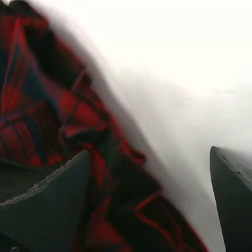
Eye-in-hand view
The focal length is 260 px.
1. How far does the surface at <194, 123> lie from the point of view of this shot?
~14.4 centimeters
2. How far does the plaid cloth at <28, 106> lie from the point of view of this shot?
~17.2 centimeters
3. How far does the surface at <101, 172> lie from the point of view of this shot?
~15.5 centimeters
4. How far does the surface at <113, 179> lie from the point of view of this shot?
~15.4 centimeters
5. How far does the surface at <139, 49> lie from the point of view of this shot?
~15.7 centimeters
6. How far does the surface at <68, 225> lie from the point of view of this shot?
~11.8 centimeters
